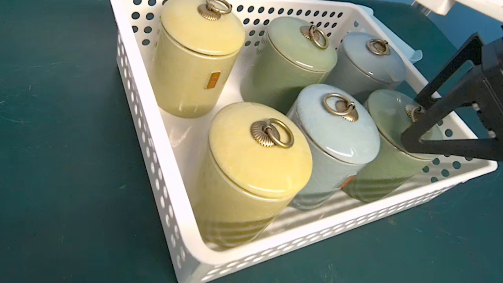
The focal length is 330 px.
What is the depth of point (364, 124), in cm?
27.1
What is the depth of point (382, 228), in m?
0.34
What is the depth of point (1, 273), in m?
0.21
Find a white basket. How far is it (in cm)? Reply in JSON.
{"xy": [186, 139], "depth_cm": 31.5}
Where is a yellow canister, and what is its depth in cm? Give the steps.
Location: (202, 34)
Edges: (154, 48), (234, 63)
Size in the image = sqrt((234 - 154)^2 + (63 - 48)^2) = 81 px
True size ≈ 7.2 cm
Depth = focal length * true size / size in the image = 330 * 7.2 / 81 = 29.3 cm
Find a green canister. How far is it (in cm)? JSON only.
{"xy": [294, 63], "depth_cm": 31.5}
